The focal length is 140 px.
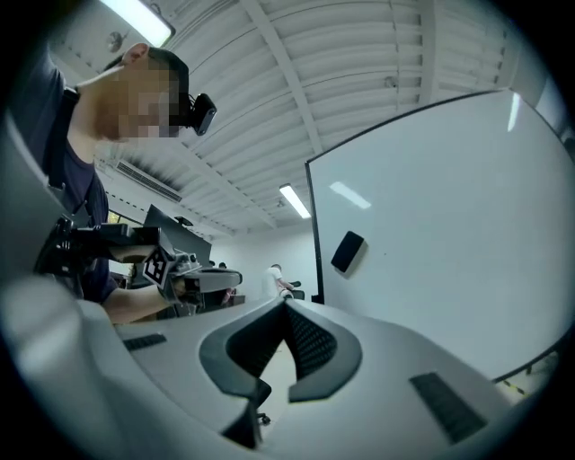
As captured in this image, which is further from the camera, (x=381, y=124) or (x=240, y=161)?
(x=240, y=161)

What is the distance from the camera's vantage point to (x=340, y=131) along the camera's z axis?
1571mm

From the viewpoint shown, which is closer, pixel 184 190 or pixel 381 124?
pixel 381 124

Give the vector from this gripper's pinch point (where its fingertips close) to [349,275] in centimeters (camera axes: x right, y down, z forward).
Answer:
(18.4, 8.4, 24.5)

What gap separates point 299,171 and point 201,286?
2.418m

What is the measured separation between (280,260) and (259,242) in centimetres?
98.9

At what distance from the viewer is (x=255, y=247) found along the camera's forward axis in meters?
4.246

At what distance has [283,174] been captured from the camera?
7.841ft

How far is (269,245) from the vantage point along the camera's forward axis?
407.5 centimetres

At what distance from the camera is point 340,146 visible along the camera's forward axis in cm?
50.6

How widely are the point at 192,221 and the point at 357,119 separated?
14.647 feet

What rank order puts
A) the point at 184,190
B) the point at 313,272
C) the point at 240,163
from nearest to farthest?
the point at 240,163 → the point at 184,190 → the point at 313,272

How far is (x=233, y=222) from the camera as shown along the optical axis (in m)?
4.209

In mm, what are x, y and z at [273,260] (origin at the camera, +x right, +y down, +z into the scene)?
(-377, 983, 3834)

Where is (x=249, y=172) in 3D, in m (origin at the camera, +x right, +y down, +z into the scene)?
(-0.674, -0.980, 2.303)

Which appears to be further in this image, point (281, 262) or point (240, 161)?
point (281, 262)

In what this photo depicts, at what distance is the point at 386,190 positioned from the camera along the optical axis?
0.343 metres

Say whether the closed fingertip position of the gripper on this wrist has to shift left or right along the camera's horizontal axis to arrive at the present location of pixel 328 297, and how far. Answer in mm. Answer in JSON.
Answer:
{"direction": "right", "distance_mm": 132}

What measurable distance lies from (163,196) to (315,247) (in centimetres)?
313.0

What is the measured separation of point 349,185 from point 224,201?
3.194 metres

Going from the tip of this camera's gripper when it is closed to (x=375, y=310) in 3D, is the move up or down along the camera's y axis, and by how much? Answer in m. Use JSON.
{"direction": "down", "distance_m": 0.160}

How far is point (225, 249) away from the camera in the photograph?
4.714 m

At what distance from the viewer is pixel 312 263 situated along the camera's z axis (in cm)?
340.1

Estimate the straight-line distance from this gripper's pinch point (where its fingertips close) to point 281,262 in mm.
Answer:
3737

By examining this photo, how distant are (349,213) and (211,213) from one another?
3981 millimetres

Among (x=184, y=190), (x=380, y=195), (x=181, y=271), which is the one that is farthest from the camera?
(x=184, y=190)

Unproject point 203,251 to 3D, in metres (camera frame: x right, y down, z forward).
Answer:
(-1.164, 0.337, 1.708)
